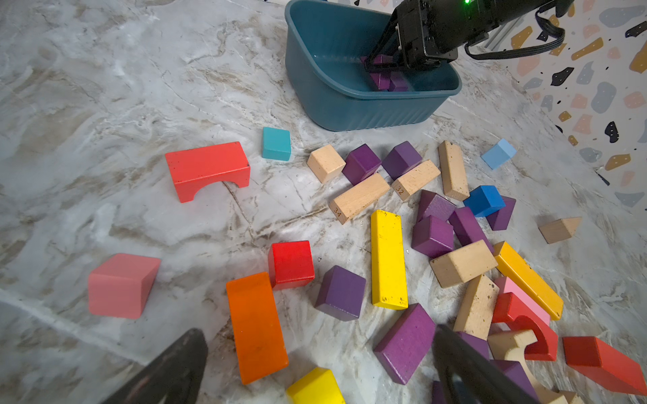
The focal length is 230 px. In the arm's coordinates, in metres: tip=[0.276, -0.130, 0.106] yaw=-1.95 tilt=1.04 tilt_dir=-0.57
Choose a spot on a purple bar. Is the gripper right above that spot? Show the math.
Purple bar: pixel (405, 342)
Going straight down, the gripper lands at: (282, 342)
Gap right in the picture ≈ 0.100 m
Gap up in the picture ≈ 0.001 m
Picture right, in the arm's axes = (cos(yaw), sin(yaw)) = (cos(-1.95), sin(-1.95)) = (-0.370, -0.929)
Picture up, in the arm's axes = (-sin(yaw), cos(yaw)) = (0.929, -0.370)
Move = gap right · picture right + gap up · picture up = 0.100 · (-0.370, -0.929) + 0.001 · (0.929, -0.370) = (-0.036, -0.093) m
Goal = tip + move = (0.276, -0.130) + (-0.036, -0.093) = (0.240, -0.223) m
Length of the move = √((-0.036)² + (-0.093)²) = 0.100 m
Lined up (within 0.02 m)? 0.100 ≥ 0.02, so no
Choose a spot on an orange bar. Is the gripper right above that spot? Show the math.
Orange bar: pixel (256, 325)
Going straight down, the gripper lands at: (282, 342)
Gap right in the picture ≈ -0.023 m
Gap up in the picture ≈ 0.008 m
Picture right, in the arm's axes = (cos(yaw), sin(yaw)) = (cos(-1.95), sin(-1.95)) = (-0.370, -0.929)
Picture up, in the arm's axes = (-sin(yaw), cos(yaw)) = (0.929, -0.370)
Move = gap right · picture right + gap up · picture up = -0.023 · (-0.370, -0.929) + 0.008 · (0.929, -0.370) = (0.016, 0.018) m
Goal = tip + move = (0.276, -0.130) + (0.016, 0.018) = (0.292, -0.112) m
Length of the move = √(0.016² + 0.018²) = 0.024 m
Lined up (within 0.02 m)? 0.024 ≥ 0.02, so no
